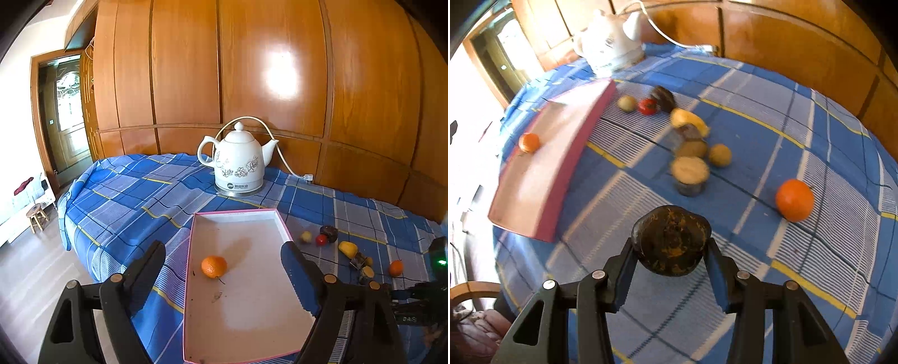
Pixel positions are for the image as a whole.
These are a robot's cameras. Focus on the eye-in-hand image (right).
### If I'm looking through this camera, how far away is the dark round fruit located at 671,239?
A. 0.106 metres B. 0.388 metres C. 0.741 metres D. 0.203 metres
A

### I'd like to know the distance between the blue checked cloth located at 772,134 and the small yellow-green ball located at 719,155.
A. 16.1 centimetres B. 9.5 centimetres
B

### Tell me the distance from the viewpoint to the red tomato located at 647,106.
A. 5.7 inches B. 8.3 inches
B

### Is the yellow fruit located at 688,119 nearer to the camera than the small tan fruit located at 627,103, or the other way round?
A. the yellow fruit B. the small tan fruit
A

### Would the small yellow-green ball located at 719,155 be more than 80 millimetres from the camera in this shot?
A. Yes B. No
A

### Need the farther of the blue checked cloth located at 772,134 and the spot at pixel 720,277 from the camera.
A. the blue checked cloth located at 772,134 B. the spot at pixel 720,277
A

